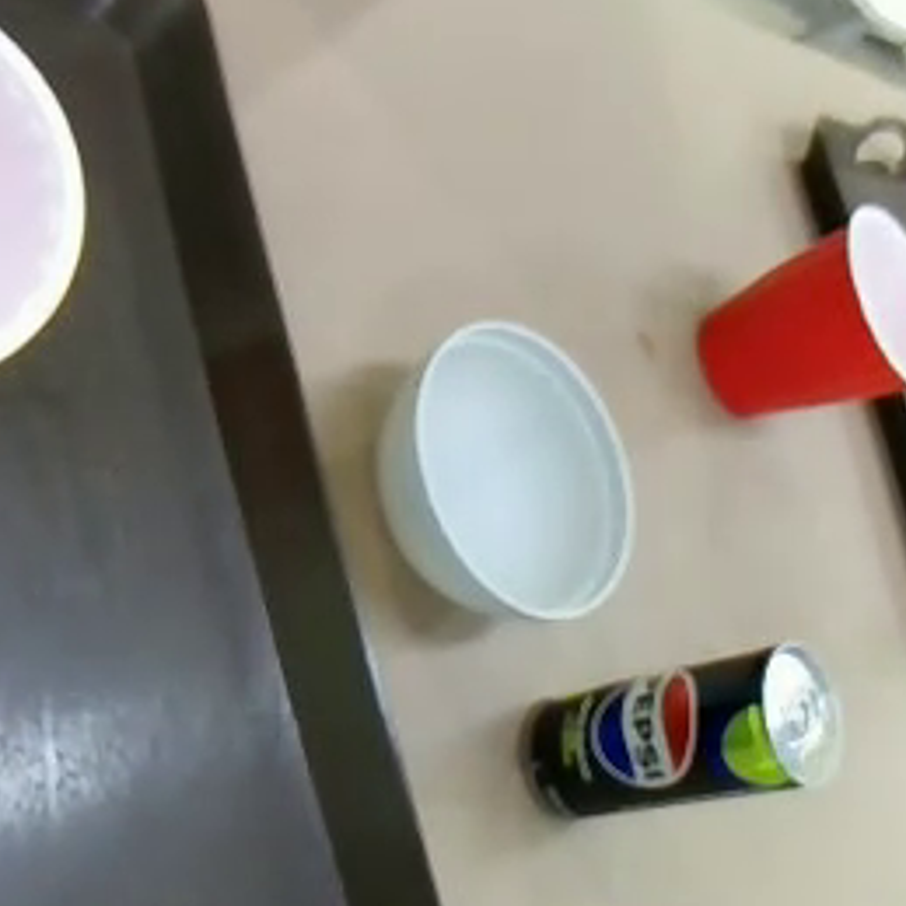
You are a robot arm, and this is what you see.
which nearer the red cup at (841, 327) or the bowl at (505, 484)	The bowl
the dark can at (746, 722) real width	5cm
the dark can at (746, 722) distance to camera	43cm
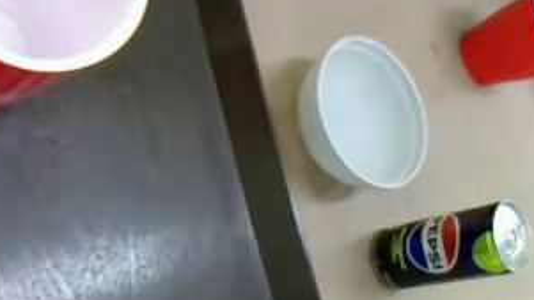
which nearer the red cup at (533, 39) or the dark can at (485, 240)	The dark can
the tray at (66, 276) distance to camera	33cm
